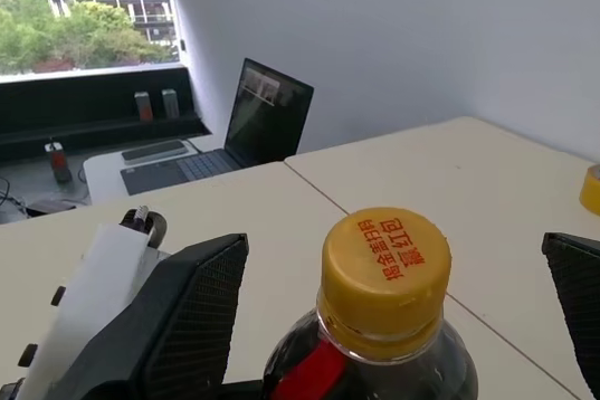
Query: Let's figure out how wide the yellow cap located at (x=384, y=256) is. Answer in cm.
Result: About 2.4 centimetres.
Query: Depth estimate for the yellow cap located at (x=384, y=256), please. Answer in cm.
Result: About 8.3 centimetres.
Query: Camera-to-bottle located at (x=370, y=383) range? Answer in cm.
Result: About 9.3 centimetres.
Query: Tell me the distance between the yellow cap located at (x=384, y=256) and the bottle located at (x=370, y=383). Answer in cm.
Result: About 3.0 centimetres.
